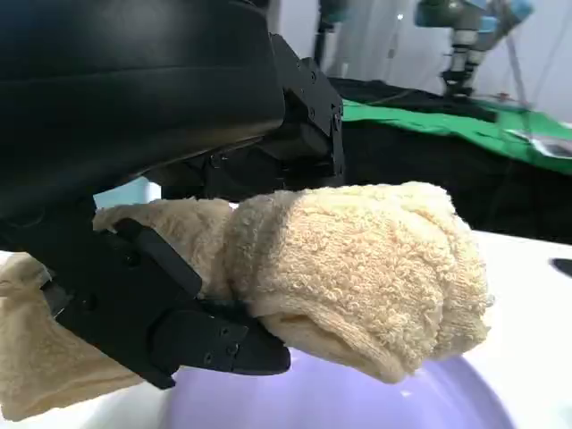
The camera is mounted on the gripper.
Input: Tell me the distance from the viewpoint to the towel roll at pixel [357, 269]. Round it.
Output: Depth: 10 cm.
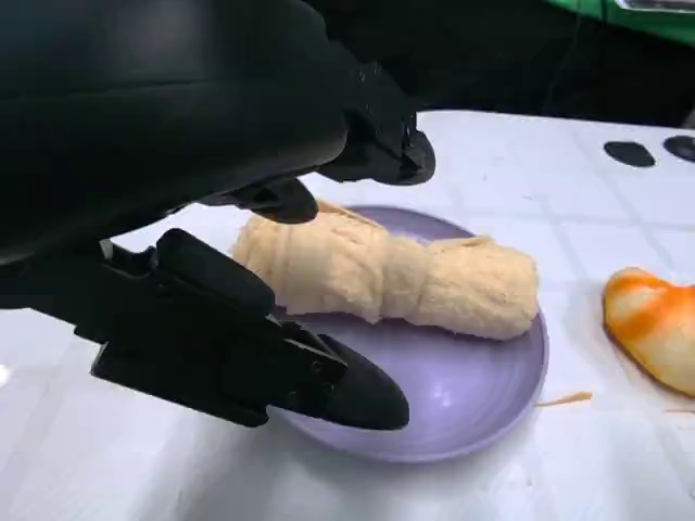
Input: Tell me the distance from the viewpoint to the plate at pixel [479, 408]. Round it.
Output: Depth: 24 cm.
